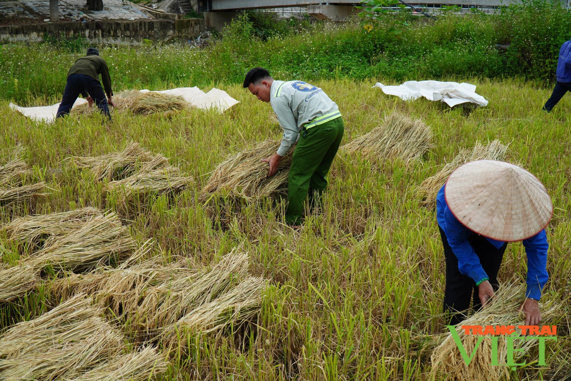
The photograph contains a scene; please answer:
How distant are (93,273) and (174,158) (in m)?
2.26

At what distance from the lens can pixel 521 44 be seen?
362 inches

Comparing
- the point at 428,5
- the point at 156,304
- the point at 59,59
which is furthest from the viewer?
the point at 428,5

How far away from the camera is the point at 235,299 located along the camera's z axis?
236 cm

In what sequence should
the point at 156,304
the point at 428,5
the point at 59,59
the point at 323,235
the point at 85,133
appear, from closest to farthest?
the point at 156,304
the point at 323,235
the point at 85,133
the point at 59,59
the point at 428,5

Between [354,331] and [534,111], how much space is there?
5.95 meters

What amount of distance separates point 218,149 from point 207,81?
538cm

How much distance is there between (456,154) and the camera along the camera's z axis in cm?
505

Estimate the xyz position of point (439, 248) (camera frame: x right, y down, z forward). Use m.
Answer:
(1.09, 0.41, 2.95)

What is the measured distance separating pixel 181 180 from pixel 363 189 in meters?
1.82

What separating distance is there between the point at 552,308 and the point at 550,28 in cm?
886

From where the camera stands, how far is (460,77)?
30.9 feet

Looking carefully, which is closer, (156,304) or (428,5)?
(156,304)

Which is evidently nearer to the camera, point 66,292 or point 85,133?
point 66,292

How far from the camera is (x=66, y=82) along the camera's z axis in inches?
265

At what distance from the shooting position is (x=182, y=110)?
22.3 ft

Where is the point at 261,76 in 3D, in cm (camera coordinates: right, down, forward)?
(-21, -102, 375)

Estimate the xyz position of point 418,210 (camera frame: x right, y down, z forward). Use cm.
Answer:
(119, 17, 371)

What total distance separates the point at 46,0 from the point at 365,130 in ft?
73.8

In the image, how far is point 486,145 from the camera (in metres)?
4.78

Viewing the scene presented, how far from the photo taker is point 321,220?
12.1 ft

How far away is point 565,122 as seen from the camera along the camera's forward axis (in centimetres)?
583

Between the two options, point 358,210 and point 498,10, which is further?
point 498,10
